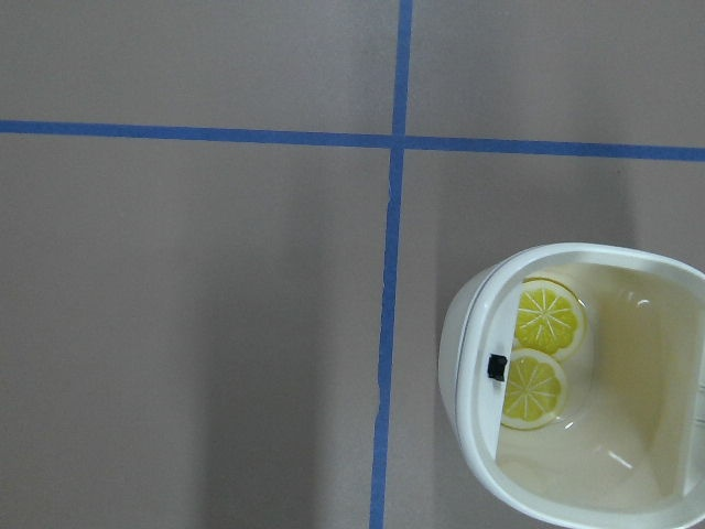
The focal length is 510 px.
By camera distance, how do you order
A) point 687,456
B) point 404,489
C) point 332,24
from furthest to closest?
point 332,24 → point 404,489 → point 687,456

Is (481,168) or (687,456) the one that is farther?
(481,168)

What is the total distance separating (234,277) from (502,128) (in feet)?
0.766

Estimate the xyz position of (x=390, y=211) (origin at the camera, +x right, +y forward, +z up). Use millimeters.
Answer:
(28, 386, 39)

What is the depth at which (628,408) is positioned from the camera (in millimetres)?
337

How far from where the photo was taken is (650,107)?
38.3cm

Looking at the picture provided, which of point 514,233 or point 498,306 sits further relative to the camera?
point 514,233

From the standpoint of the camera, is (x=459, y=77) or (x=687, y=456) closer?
(x=687, y=456)

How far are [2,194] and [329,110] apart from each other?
0.267 meters

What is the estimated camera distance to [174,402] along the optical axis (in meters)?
0.385

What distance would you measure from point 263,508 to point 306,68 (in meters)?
0.335

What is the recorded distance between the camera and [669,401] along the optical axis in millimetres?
290

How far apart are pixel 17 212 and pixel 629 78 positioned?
1.589 ft

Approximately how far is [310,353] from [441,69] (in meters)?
0.238

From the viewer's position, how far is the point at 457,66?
391 mm

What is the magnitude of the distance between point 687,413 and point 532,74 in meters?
0.259

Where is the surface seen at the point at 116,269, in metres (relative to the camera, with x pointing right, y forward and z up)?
(-0.183, 0.393, -0.005)

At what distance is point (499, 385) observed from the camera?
0.808 ft

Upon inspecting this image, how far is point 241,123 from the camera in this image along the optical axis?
0.396 metres

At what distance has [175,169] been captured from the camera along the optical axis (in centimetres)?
39.6

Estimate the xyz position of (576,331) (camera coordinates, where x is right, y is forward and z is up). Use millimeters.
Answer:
(159, 363, -49)

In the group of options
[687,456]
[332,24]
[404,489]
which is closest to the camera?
[687,456]

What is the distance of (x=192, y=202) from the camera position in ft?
1.292
